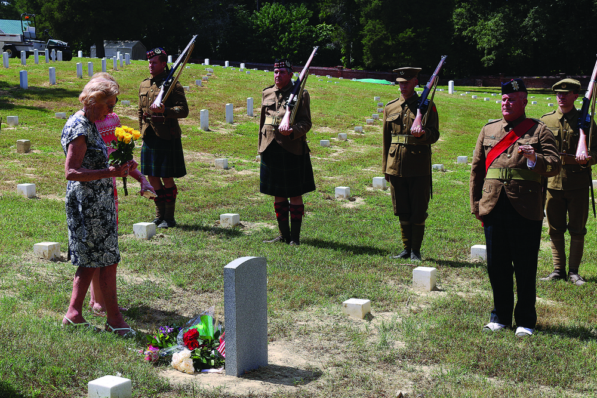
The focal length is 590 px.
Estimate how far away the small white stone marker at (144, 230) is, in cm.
820.3
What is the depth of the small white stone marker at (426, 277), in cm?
661.7
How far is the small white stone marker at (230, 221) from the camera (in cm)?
903.1
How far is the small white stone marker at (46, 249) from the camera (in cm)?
704.3
